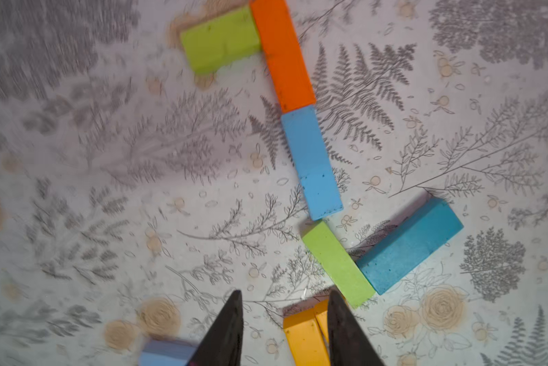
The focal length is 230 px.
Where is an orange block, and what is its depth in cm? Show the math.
Position in the image: (270, 10)
Opposite edges: (265, 56), (298, 45)
Size in pixels = sqrt((298 - 265)^2 + (56 - 45)^2) = 35 px
True size: about 2.8 cm
Depth = focal length * true size / size in pixels = 230 * 2.8 / 35 = 18.4 cm
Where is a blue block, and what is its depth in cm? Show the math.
Position in the image: (308, 151)
Opposite edges: (296, 110), (328, 215)
Size in pixels = sqrt((328 - 296)^2 + (215 - 110)^2) = 110 px
True size: about 8.6 cm
Depth = focal length * true size / size in pixels = 230 * 8.6 / 110 = 18.0 cm
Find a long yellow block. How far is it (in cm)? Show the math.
Position in the image: (299, 325)
Opposite edges: (289, 346), (322, 336)
Size in pixels = sqrt((322 - 289)^2 + (346 - 336)^2) = 34 px
True size: about 2.9 cm
Depth = focal length * true size / size in pixels = 230 * 2.9 / 34 = 19.6 cm
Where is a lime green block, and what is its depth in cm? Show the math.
Position in the image: (320, 240)
Opposite edges: (311, 229), (365, 301)
Size in pixels = sqrt((365 - 311)^2 + (301 - 229)^2) = 90 px
True size: about 7.5 cm
Depth = focal length * true size / size in pixels = 230 * 7.5 / 90 = 19.2 cm
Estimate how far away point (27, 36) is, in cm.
20.0
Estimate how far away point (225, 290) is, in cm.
20.9
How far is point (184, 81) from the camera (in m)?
0.201
